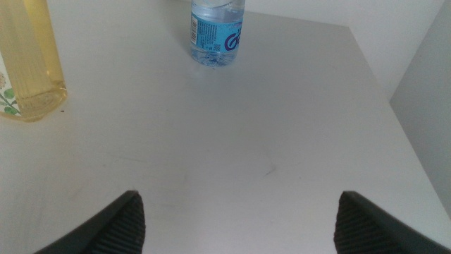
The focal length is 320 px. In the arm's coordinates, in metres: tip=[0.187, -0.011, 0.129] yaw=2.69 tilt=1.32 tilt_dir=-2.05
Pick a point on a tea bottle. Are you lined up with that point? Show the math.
Tea bottle: pixel (25, 63)
Going straight down, the gripper lands: below the image
Offset right in the image ≈ -0.180 m
Offset up in the image ≈ 0.181 m
Image right, in the arm's axes = (cos(yaw), sin(yaw)) = (cos(2.69), sin(2.69)) = (-0.900, 0.436)
Image up, in the arm's axes = (-sin(yaw), cos(yaw)) = (-0.436, -0.900)
Move = offset right · image right + offset up · image up = -0.180 · (-0.900, 0.436) + 0.181 · (-0.436, -0.900) = (0.083, -0.241) m
New position = tip + move = (0.187, -0.011) + (0.083, -0.241) = (0.270, -0.252) m
Length of the move = √(0.083² + (-0.241)²) = 0.255 m
Lined up (within 0.02 m)? 0.255 ≥ 0.02, so no
